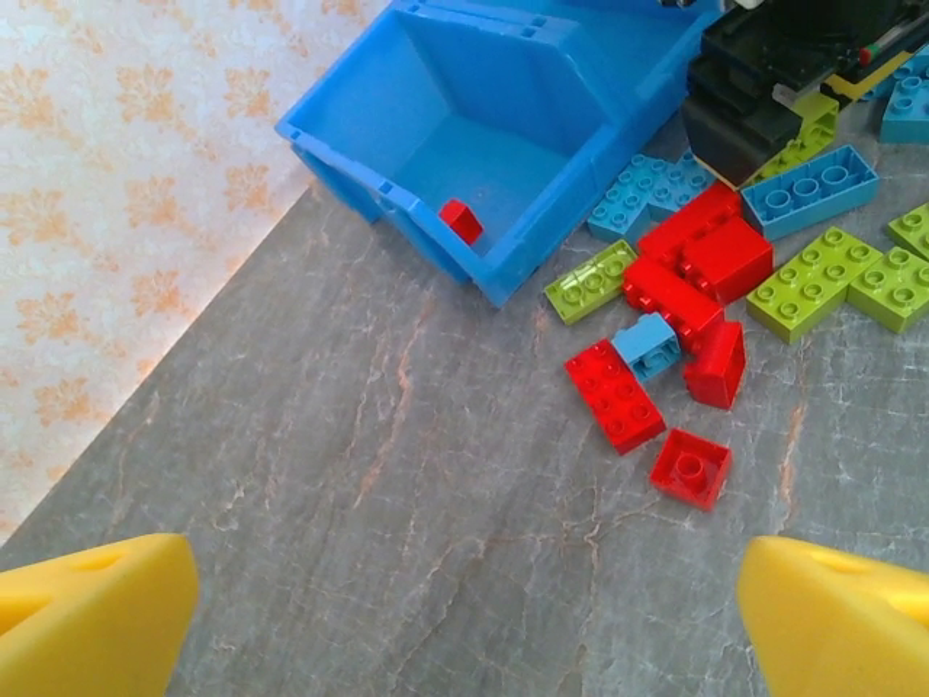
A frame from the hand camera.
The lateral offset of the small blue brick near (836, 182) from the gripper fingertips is 0.216 m right.
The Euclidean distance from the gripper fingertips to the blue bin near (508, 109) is 0.445 m.
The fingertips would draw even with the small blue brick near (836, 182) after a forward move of 0.273 m.
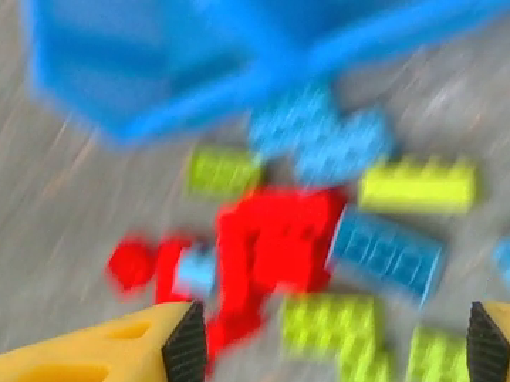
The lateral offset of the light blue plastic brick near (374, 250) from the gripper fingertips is 0.023 m right.
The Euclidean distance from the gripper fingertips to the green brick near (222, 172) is 0.310 m.
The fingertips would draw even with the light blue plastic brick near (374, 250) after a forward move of 0.189 m.
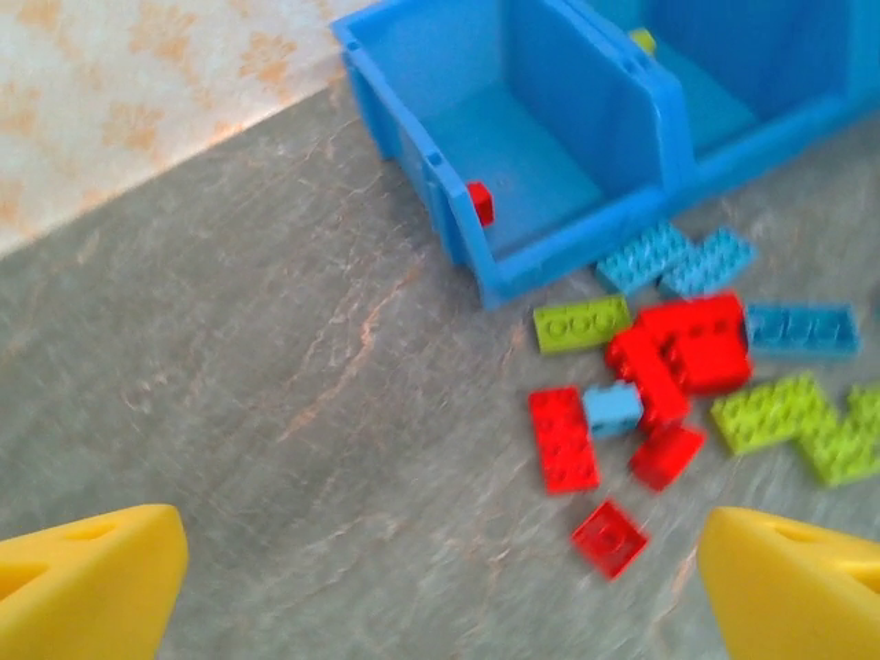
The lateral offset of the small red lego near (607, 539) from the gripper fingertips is 0.096 m right.
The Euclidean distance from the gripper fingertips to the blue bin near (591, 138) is 0.387 m.
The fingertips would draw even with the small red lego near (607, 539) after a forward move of 0.159 m.
